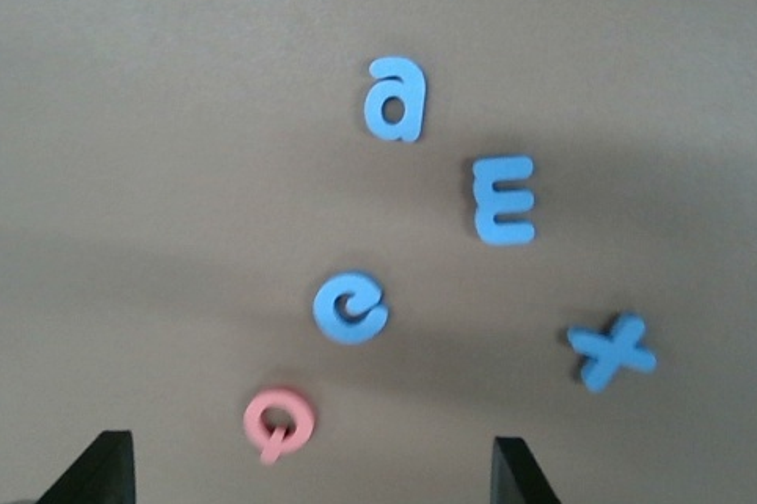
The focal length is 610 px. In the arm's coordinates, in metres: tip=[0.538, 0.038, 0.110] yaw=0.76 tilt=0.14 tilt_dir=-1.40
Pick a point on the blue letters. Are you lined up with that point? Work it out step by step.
Blue letters: pixel (349, 308)
Spot straight below the gripper: (348, 321)
Gap right in the picture: about 0.001 m
Gap up in the picture: about 0.006 m
Picture right, in the arm's axes = (cos(yaw), sin(yaw)) = (cos(0.76), sin(0.76)) = (0.725, 0.689)
Picture up, in the arm's axes = (-sin(yaw), cos(yaw)) = (-0.689, 0.725)
Move = gap right * picture right + gap up * picture up = 0.001 * (0.725, 0.689) + 0.006 * (-0.689, 0.725) = (-0.003, 0.005) m
Goal = tip + move = (0.538, 0.038) + (-0.003, 0.005) = (0.535, 0.043) m
Length of the move = sqrt((-0.003)^2 + 0.005^2) = 0.006 m
Lined up (within 0.02 m)? 0.006 < 0.02, so yes
